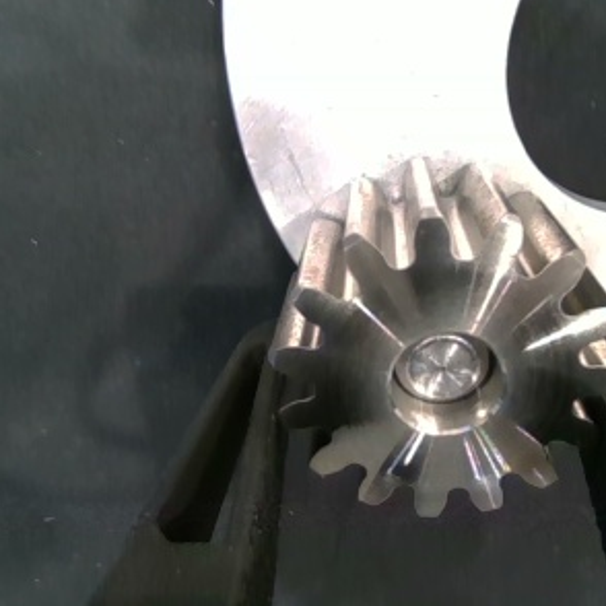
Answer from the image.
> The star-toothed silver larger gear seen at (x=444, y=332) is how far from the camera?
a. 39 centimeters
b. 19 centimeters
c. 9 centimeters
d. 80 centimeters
c.
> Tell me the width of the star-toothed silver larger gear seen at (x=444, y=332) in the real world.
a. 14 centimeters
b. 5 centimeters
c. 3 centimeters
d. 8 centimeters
b.
